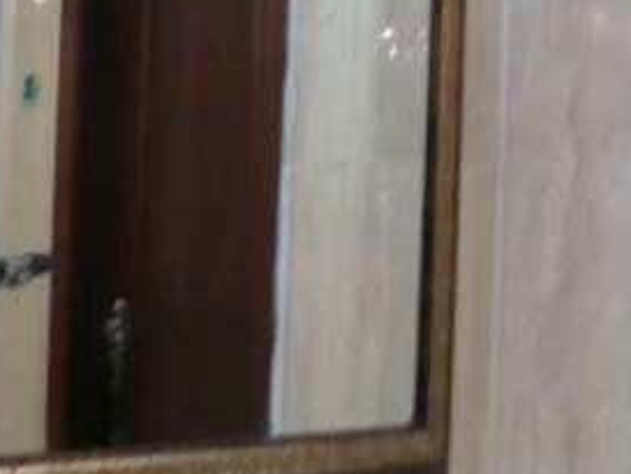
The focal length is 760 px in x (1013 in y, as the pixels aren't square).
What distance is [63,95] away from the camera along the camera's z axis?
1.669 meters

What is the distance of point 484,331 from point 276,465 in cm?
32.7

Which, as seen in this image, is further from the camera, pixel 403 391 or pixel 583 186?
pixel 403 391

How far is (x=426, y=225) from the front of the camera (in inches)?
30.36

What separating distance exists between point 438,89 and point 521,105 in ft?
0.448

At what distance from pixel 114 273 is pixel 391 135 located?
80.5 centimetres

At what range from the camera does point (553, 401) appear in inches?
31.52

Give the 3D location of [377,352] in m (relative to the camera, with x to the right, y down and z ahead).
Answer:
(0.076, 0.112, 0.985)

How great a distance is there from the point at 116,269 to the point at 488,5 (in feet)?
3.162

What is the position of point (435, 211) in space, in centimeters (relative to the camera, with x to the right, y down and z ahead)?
(11.5, -1.8, 76.5)

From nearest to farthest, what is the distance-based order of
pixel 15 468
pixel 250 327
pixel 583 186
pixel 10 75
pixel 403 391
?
1. pixel 15 468
2. pixel 583 186
3. pixel 403 391
4. pixel 250 327
5. pixel 10 75

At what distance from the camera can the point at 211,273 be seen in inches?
52.29

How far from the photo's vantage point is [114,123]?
164.1cm

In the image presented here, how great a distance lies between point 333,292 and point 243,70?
0.421m

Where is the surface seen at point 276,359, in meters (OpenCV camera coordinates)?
(-0.061, 0.136, 1.114)

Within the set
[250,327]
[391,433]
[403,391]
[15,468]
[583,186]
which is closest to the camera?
[15,468]

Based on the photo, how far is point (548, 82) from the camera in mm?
842

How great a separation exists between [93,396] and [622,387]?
3.758 ft

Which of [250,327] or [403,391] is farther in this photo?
[250,327]

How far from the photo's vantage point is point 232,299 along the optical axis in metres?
1.242

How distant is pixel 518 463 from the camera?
2.689 feet

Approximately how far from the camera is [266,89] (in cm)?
125.5

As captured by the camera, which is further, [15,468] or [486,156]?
[486,156]
